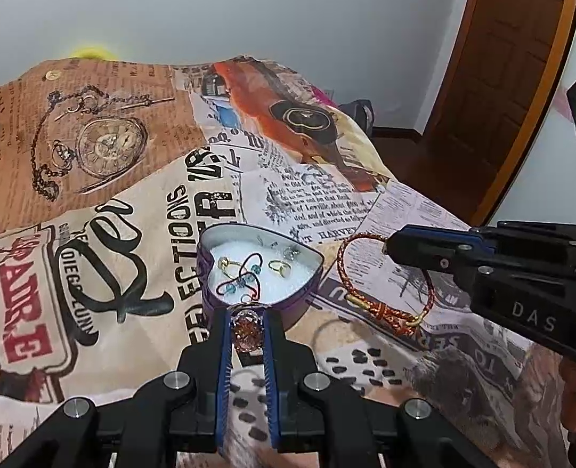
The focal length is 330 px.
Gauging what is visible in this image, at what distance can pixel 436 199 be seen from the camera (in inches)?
67.12

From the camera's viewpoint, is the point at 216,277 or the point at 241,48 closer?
the point at 216,277

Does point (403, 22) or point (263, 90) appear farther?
point (403, 22)

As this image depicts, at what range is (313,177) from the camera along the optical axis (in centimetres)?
39.7

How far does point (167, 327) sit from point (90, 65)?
647mm

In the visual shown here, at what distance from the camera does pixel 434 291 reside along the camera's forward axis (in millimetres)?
289

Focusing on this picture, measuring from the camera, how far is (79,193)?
424 millimetres

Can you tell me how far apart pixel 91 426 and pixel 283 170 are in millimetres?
356

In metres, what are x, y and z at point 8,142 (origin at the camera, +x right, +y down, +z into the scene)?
(-0.491, -0.168, 0.407)

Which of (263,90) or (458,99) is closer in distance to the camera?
(263,90)

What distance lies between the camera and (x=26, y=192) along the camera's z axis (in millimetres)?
397

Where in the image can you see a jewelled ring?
[246, 328]

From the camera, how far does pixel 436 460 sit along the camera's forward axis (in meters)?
0.051

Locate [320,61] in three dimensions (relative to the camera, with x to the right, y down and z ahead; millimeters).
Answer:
(191, -897, 1545)

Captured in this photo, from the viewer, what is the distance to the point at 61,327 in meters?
0.200

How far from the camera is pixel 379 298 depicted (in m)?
0.268

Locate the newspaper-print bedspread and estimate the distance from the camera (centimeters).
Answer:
(35, 297), 19.7 centimeters

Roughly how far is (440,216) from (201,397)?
1.292ft

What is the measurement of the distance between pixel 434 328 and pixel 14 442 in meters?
0.320
